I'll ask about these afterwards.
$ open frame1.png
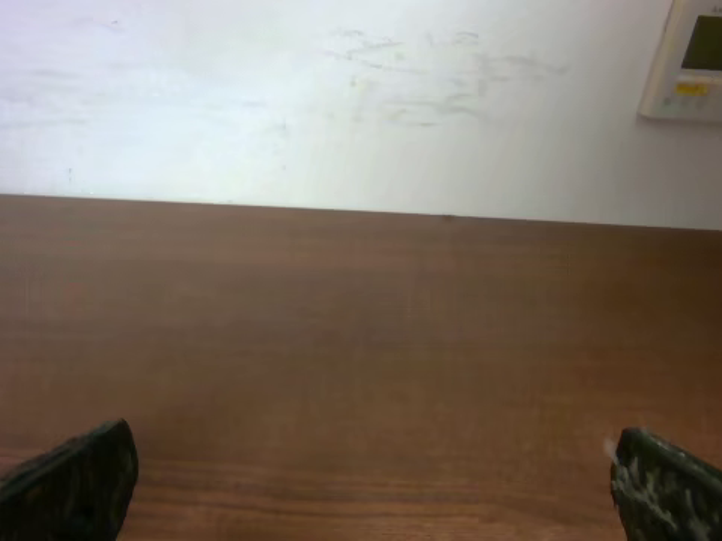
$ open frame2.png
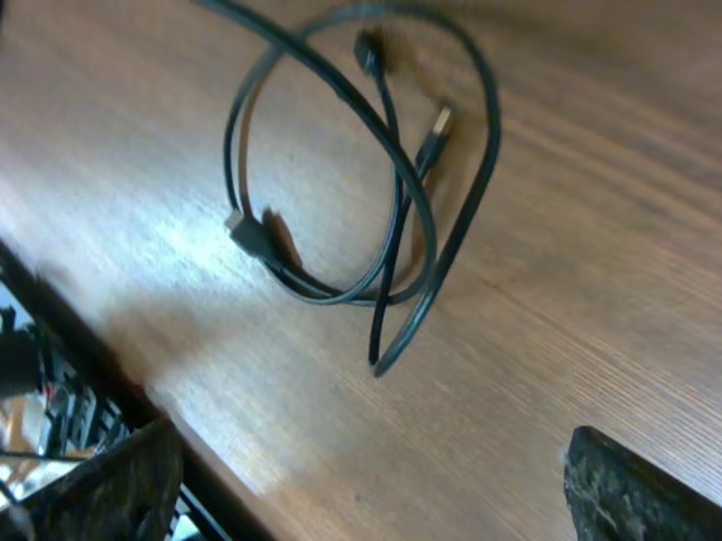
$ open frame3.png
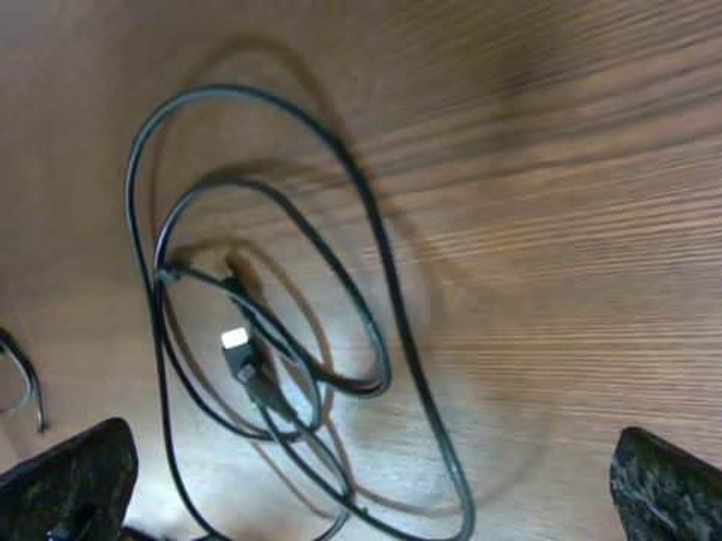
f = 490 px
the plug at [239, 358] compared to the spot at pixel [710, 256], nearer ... the spot at pixel [710, 256]
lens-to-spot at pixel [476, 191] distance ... 19.7cm
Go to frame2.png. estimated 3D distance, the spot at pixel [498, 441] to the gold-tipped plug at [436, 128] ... 16.8cm
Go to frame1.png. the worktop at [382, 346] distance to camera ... 39.4cm
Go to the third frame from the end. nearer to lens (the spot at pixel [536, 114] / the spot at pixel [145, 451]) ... the spot at pixel [145, 451]
